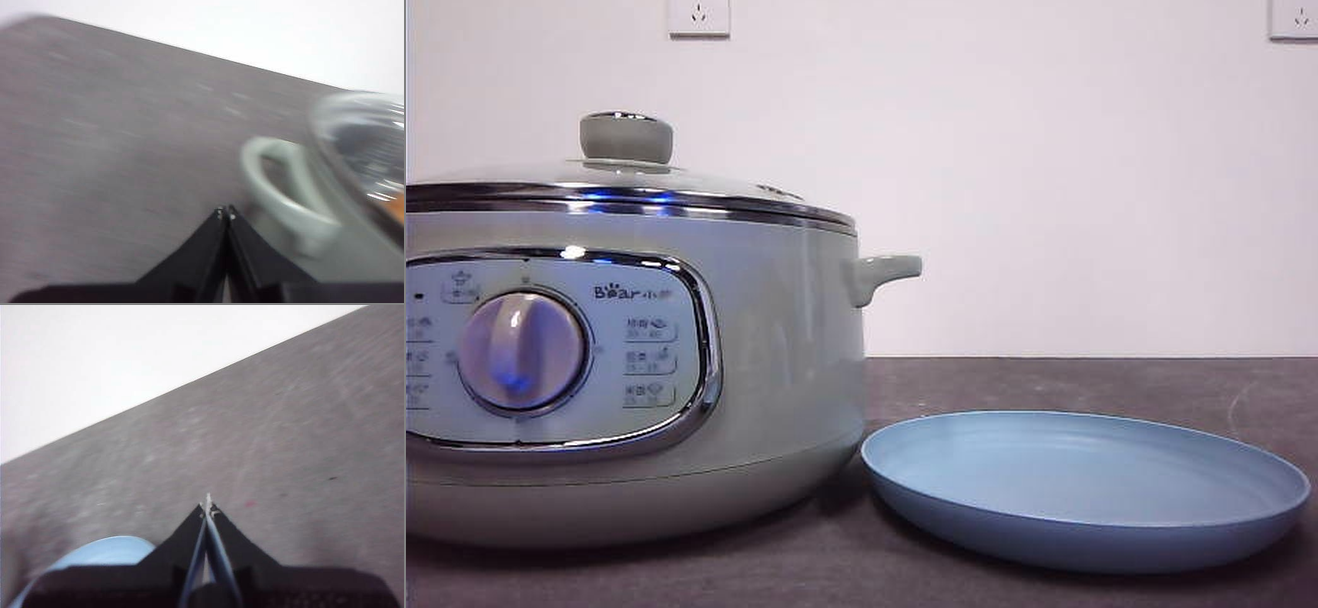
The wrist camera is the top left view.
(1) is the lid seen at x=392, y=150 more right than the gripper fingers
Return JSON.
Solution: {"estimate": true}
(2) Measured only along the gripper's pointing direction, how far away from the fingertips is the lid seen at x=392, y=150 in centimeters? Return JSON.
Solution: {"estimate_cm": 15.3}
